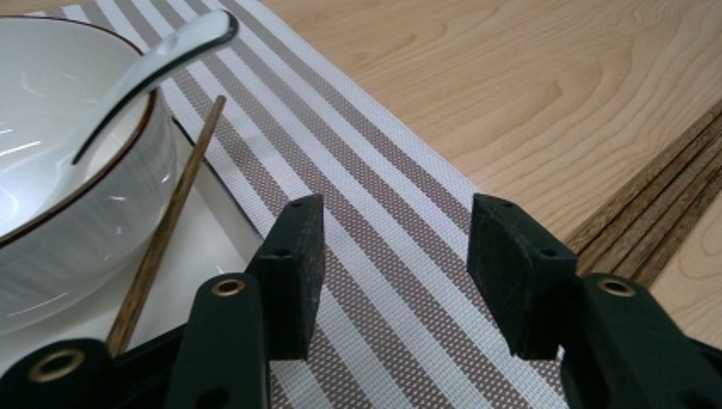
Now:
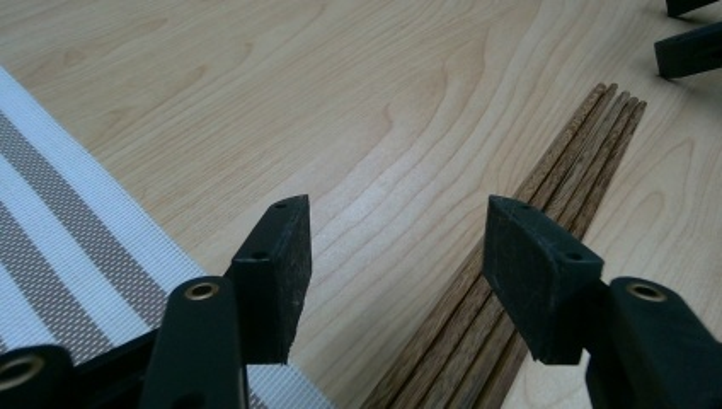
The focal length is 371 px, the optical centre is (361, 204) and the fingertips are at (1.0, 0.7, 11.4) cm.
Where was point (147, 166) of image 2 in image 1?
[386, 90]
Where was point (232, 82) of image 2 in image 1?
[436, 48]
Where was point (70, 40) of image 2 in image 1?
[317, 6]
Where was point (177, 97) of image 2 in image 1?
[399, 52]
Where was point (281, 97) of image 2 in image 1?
[474, 63]
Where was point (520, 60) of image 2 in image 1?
[662, 64]
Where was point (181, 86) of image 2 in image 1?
[400, 45]
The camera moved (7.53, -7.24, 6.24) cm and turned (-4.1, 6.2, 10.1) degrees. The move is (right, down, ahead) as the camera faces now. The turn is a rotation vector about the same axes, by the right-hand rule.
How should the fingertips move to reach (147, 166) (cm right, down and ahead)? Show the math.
Match in image 1: (386, 90)
Lens distortion: small
With the camera's turn undone = (386, 90) rotated by (4.1, -6.2, -10.1) degrees = (323, 61)
Shift in x = 323 - 147 = 176 px
Pixels from centre = 323 - 361 = -38 px
Depth = (focal length * move right - pixels from centre * move ahead) / shift = (371 * 7.53 - (-38) * 6.24) / 176 = (2793.63 - (-237.12)) / 176 = 3030.75 / 176 = 17.2 cm
Right of the camera = (x - centre x) * depth / focal length = (147 - 361) * 17.2 / 371 = -9.9 cm
Down from the camera = (y - centre y) * depth / focal length = (166 - 204) * 17.2 / 371 = -1.8 cm
From the fingertips = (right, down, depth) - fingertips = (-9.9, -1.8, 17.2) - (1.0, 0.7, 11.4) = (-10.9, -2.5, 5.8) cm
Between the fingers? no
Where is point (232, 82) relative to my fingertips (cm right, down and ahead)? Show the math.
Match in image 1: (436, 48)
Lens distortion: small
With the camera's turn undone = (436, 48) rotated by (4.1, -6.2, -10.1) degrees = (366, 10)
Shift in x = 366 - 232 = 134 px
Pixels from centre = 366 - 361 = 5 px
Depth = (focal length * move right - pixels from centre * move ahead) / shift = (371 * 7.53 - 5 * 6.24) / 134 = (2793.63 - 31.2) / 134 = 2762.43 / 134 = 20.6 cm
Right of the camera = (x - centre x) * depth / focal length = (232 - 361) * 20.6 / 371 = -7.2 cm
Down from the camera = (y - centre y) * depth / focal length = (82 - 204) * 20.6 / 371 = -6.8 cm
From the fingertips = (right, down, depth) - fingertips = (-7.2, -6.8, 20.6) - (1.0, 0.7, 11.4) = (-8.2, -7.5, 9.2) cm
Between the fingers? no
